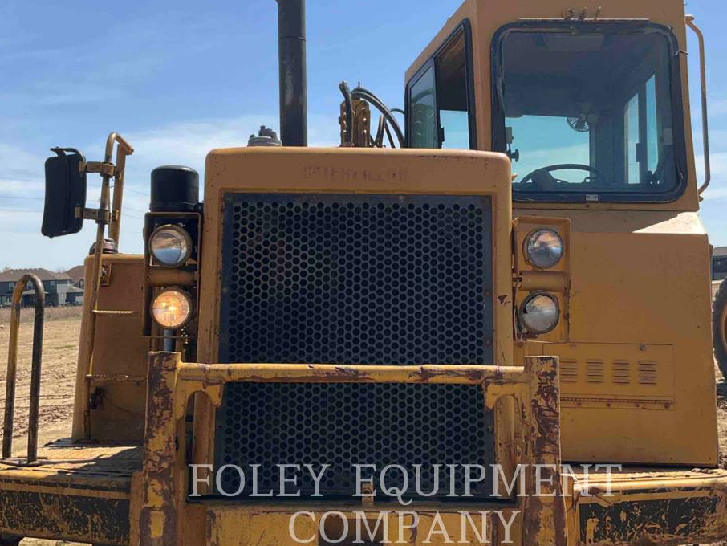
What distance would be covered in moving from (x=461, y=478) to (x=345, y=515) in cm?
47

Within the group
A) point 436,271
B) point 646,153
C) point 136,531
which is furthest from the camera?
point 646,153

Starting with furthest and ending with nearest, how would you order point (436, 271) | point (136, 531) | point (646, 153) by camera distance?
1. point (646, 153)
2. point (436, 271)
3. point (136, 531)

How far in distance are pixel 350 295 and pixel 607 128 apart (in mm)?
1915

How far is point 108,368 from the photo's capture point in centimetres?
370

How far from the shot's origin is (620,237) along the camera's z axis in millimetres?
3376

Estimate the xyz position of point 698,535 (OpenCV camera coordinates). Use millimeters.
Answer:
(1159, 906, 2631)

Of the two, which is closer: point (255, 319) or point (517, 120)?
point (255, 319)

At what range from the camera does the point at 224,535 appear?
2.54 meters

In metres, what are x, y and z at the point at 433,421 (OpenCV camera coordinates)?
(0.26, 0.54, 2.80)

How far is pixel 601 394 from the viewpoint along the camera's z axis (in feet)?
10.8

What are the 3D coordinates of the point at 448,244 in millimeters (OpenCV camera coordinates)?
(328, -109, 2953)

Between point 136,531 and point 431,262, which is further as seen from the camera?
point 431,262

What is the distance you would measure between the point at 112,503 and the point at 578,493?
1.58 metres

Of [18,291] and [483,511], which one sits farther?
[18,291]

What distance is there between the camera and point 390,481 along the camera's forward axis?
276 cm

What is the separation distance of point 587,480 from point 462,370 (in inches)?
25.4

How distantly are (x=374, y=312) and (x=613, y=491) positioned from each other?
1.05 metres

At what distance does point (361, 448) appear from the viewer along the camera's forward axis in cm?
279

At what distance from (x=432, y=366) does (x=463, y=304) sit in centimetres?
42

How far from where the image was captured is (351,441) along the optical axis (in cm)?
280

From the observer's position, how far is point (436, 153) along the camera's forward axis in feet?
9.79

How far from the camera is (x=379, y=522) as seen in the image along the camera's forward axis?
8.22ft
